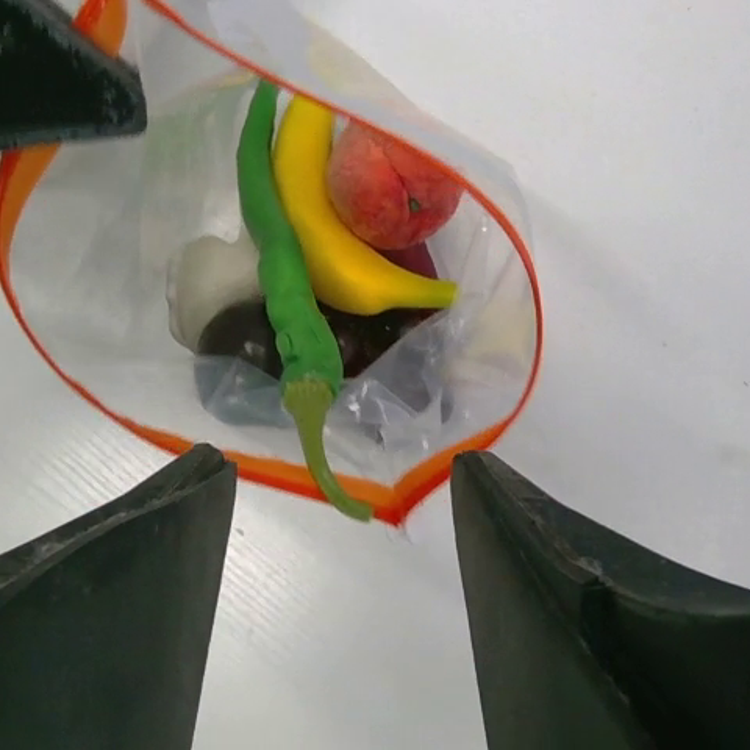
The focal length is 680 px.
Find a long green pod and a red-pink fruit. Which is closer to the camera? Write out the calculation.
Long green pod: at (308, 344), depth ≈ 24.9 cm
Red-pink fruit: at (396, 196), depth ≈ 30.2 cm
Comparison: 24.9 < 30.2
Closer to the camera: long green pod
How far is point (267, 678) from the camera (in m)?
0.380
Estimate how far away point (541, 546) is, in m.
0.088
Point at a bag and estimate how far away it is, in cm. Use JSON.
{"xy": [124, 249], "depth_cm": 40.7}
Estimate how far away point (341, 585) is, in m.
0.384
